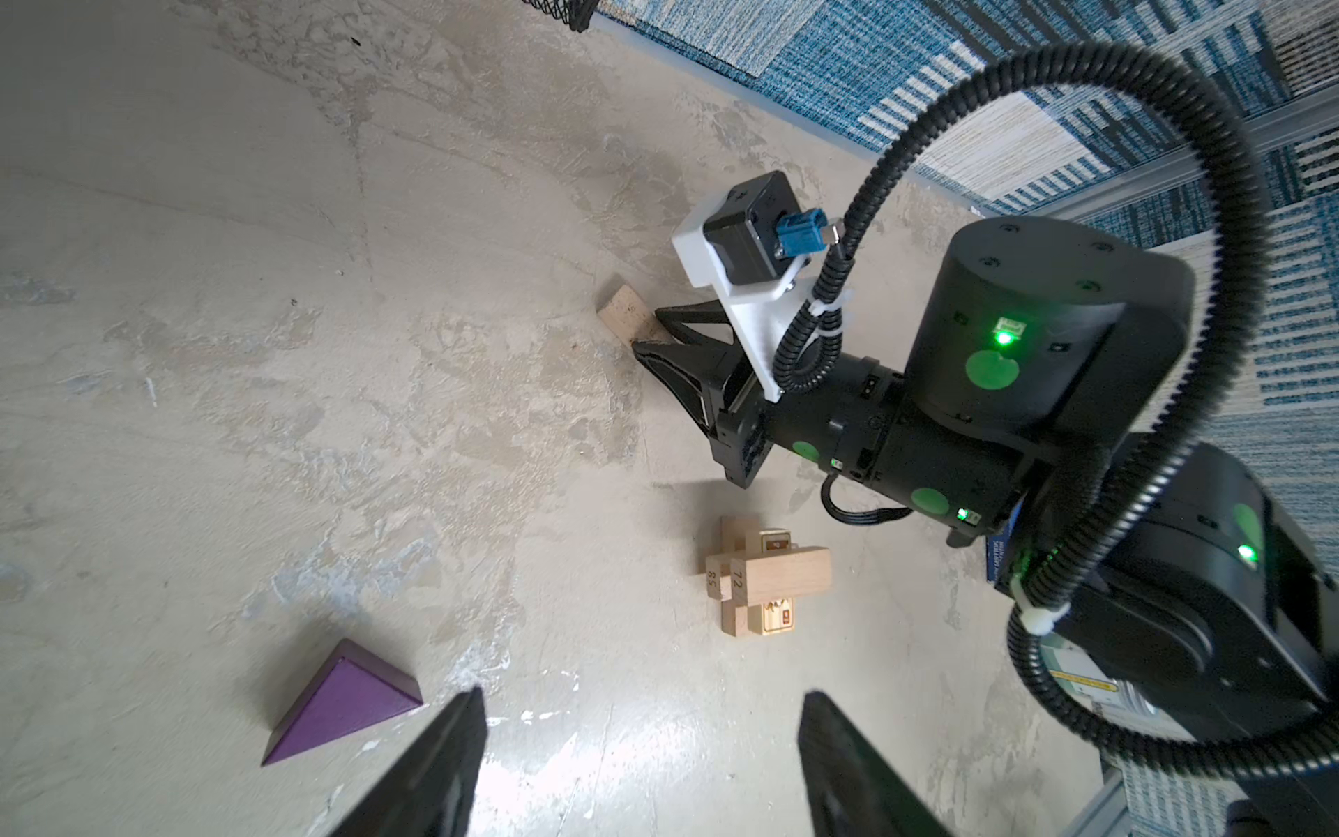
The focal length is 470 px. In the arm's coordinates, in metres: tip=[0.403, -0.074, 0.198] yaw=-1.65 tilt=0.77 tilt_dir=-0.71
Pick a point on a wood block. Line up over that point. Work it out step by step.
Wood block: pixel (788, 573)
Where the gripper would land: (467, 547)
Error right in the picture ≈ 0.180 m
Error up in the picture ≈ -0.022 m
Picture right, in the arm's axes = (cos(yaw), sin(yaw)) = (cos(-1.65), sin(-1.65)) = (-0.079, -0.997)
Picture up, in the arm's axes = (-sin(yaw), cos(yaw)) = (0.997, -0.079)
Move = error right × picture right + error up × picture up = 0.180 × (-0.079, -0.997) + (-0.022) × (0.997, -0.079) = (-0.036, -0.178) m
New position = tip + move = (0.403, -0.074) + (-0.036, -0.178) = (0.367, -0.252) m
Length of the move = √((-0.036)² + (-0.178)²) = 0.182 m
Lined up before the move (within 0.02 m)? 0.182 ≥ 0.02, so no
